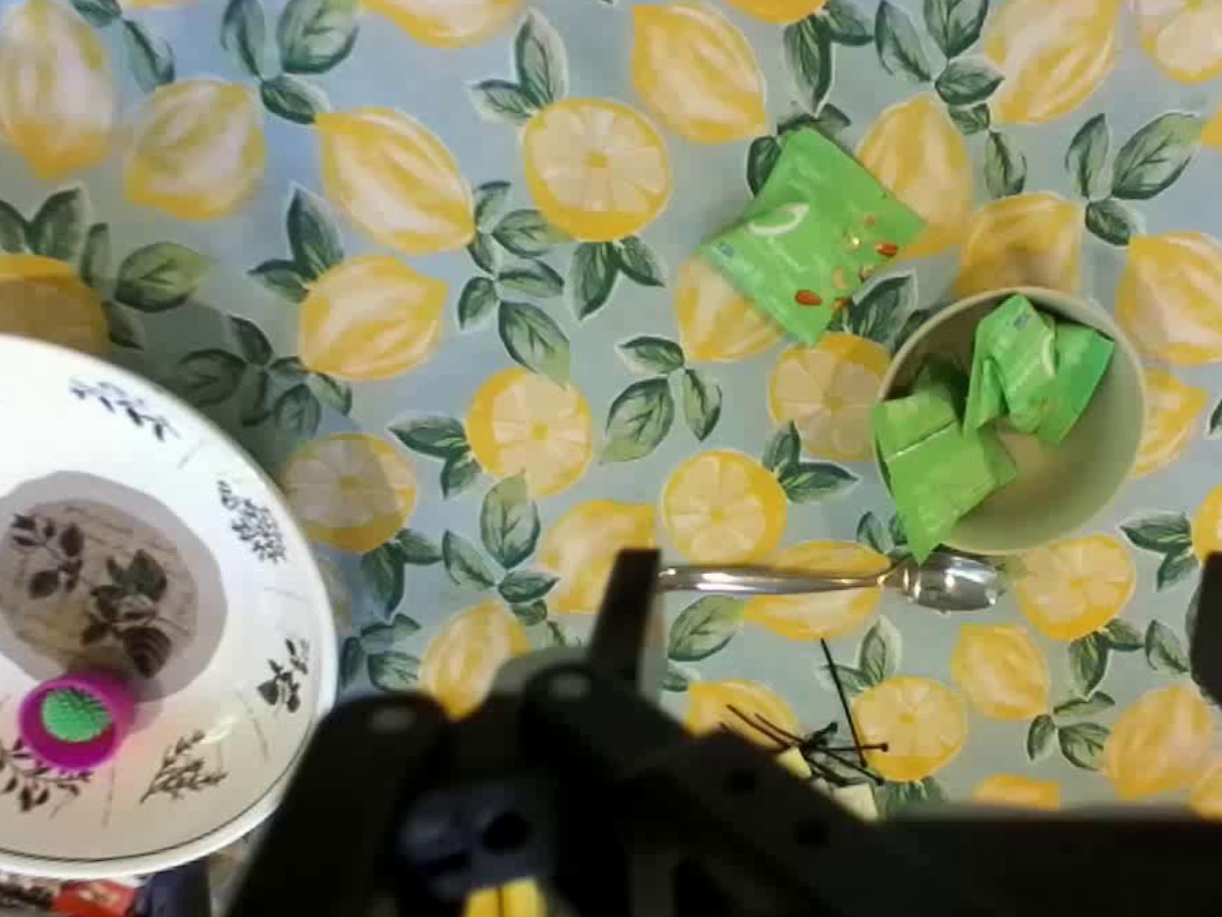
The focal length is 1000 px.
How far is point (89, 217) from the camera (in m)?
0.542
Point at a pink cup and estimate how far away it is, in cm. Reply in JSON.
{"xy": [38, 732], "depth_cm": 59.7}
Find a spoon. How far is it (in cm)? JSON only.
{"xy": [848, 581], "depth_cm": 61.2}
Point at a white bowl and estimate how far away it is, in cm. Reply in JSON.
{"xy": [1109, 470], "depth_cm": 54.1}
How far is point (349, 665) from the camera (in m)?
0.633
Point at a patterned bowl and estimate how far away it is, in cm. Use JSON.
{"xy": [251, 623], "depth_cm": 61.0}
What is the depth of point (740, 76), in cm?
52.2
